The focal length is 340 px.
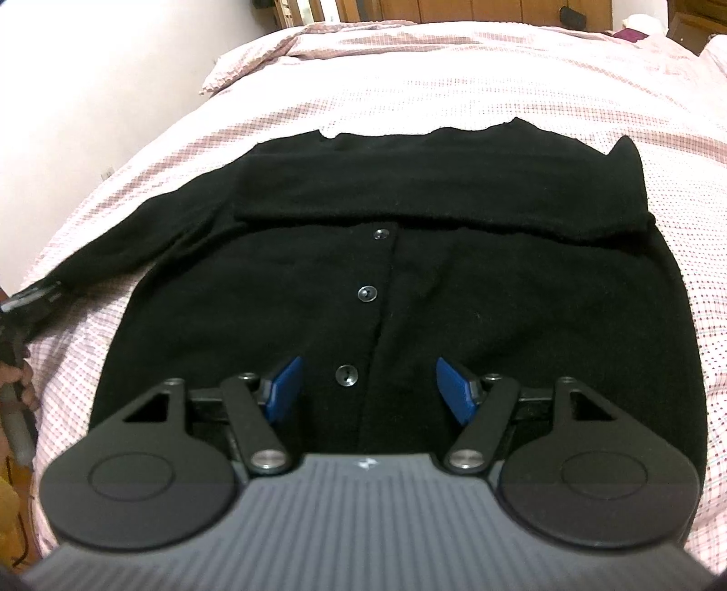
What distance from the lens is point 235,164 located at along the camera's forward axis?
0.371 metres

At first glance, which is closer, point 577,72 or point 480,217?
point 480,217

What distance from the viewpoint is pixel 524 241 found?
21.2cm

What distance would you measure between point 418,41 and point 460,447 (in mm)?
1044

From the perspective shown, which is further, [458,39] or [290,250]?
[458,39]

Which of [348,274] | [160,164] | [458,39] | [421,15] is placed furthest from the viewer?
[421,15]

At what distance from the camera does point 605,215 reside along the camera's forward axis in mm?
205

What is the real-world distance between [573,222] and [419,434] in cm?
18.2

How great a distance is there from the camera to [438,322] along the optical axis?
7.36 inches

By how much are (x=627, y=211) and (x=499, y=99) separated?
0.291 meters

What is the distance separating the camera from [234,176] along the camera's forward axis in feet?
1.156

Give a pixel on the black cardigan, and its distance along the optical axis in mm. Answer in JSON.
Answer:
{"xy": [455, 282], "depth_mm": 204}

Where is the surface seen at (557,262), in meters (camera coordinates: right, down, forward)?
(0.122, -0.015, 0.196)

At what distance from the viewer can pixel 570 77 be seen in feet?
1.579

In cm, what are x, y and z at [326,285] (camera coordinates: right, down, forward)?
(-2.8, 0.0, 22.0)

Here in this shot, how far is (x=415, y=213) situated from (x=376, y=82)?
15.28 inches

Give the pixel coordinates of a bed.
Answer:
[455, 68]

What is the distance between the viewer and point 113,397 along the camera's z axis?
0.178 meters

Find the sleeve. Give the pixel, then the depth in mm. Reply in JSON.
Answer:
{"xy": [118, 245], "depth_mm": 292}

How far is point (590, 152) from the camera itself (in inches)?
10.95
